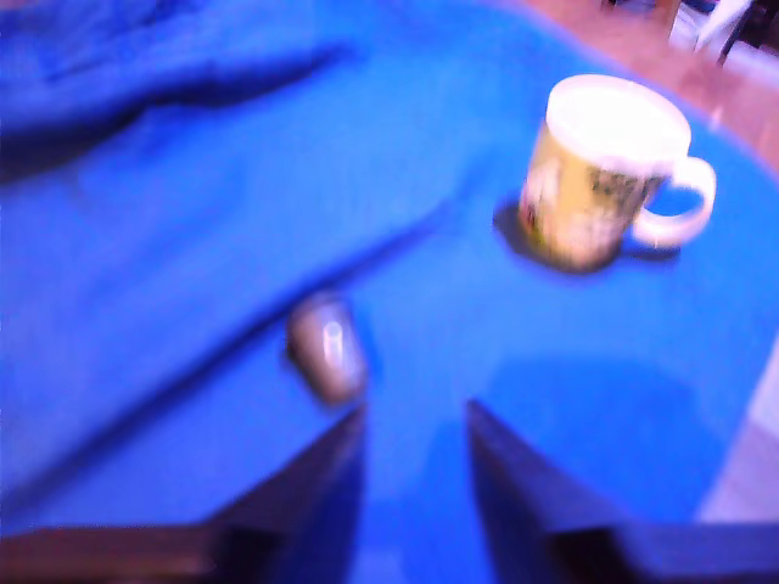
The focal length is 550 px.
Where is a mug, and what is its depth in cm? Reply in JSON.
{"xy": [575, 163], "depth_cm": 30.2}
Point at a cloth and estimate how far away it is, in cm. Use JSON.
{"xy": [163, 243], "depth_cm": 30.6}
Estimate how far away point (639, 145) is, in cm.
32.9
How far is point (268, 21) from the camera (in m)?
0.404
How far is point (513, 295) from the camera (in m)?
0.322
